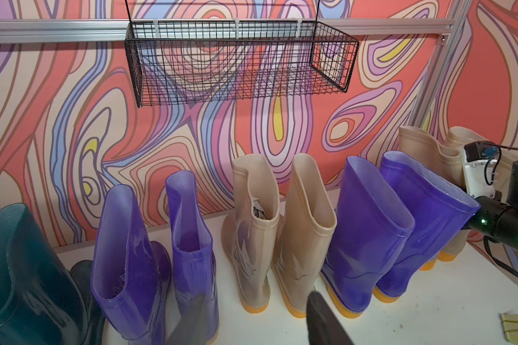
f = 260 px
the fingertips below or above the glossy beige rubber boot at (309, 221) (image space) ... Below.
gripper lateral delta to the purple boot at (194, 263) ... Left by 8 cm.
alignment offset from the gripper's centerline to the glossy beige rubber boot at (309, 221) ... Right by 7 cm; down by 15 cm.
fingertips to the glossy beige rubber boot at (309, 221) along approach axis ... 23 cm.
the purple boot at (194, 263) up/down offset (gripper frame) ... Down by 16 cm.
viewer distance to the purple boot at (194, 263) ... 32 cm.
